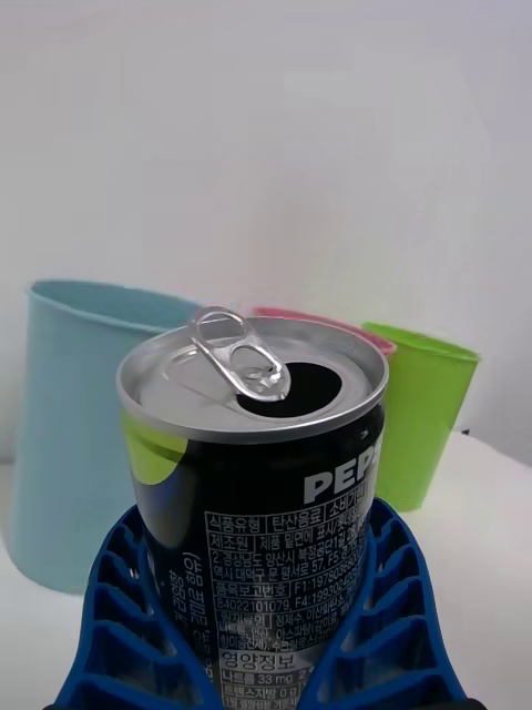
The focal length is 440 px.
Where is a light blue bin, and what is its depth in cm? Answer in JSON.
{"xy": [67, 433], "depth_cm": 30.5}
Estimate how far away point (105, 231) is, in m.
0.455
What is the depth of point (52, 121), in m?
0.402
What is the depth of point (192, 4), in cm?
43.8
